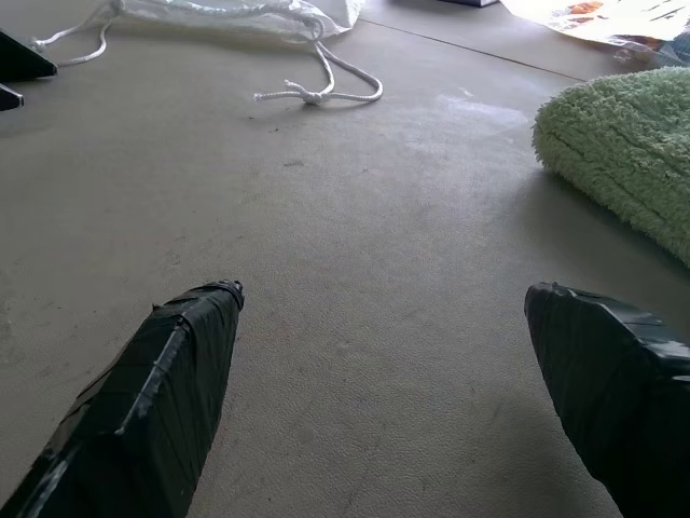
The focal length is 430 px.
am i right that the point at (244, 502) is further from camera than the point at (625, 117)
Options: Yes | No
No
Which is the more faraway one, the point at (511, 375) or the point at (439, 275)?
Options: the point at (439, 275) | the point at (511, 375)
the point at (439, 275)
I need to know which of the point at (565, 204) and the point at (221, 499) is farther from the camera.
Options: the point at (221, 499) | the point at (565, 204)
the point at (565, 204)
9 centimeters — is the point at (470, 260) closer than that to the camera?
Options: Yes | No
No
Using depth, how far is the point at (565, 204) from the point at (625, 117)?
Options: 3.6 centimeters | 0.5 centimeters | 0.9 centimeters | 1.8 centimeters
3.6 centimeters
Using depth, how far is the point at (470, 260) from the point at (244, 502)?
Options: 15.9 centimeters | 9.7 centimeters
9.7 centimeters
